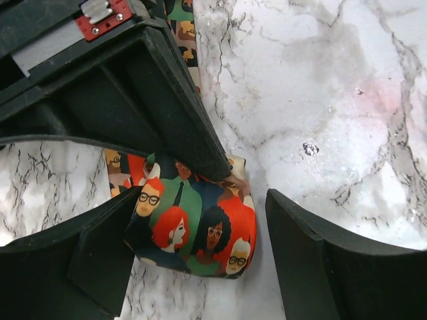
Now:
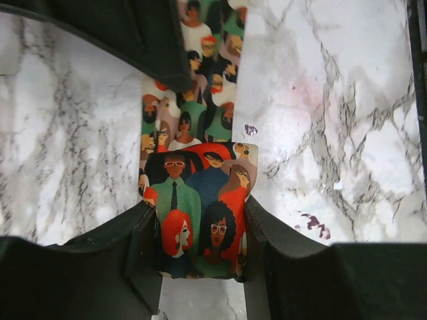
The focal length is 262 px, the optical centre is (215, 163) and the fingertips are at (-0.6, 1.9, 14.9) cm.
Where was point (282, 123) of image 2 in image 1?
[349, 136]
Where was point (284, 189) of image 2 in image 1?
[359, 218]
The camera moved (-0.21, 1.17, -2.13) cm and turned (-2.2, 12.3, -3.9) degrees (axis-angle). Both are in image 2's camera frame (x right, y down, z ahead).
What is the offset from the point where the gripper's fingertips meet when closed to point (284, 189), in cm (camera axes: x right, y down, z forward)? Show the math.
In image 1: (359, 218)
Lens distortion: small
Without the rotation = (359, 218) rotated by (2.2, -12.3, 3.9) degrees = (289, 210)
Parallax in y = 210 − 189 = 21 px
Pixels from centre = 210 − 163 = 47 px
Depth = (focal length × move down − pixels from centre × move ahead) / parallax = (262 × 1.17 − 47 × (-2.13)) / 21 = (306.54 − (-100.11)) / 21 = 406.65 / 21 = 19.4 cm
Right of the camera = (x − centre x) × depth / focal length = (284 − 215) × 19.4 / 262 = 5.1 cm
Down from the camera = (y − centre y) × depth / focal length = (189 − 163) × 19.4 / 262 = 1.9 cm
Offset = (right, down, depth) − fingertips = (5.1, 1.9, 19.4) − (-0.6, 1.9, 14.9) = (5.7, 0.0, 4.5) cm
Between the fingers? no
